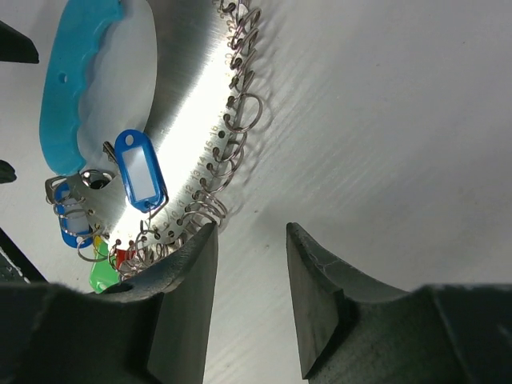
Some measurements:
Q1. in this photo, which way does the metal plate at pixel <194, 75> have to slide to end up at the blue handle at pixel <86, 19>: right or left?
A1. left

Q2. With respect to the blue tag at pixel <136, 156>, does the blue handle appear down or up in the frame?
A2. up

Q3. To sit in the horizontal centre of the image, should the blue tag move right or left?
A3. right

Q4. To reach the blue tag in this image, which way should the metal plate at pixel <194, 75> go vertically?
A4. down

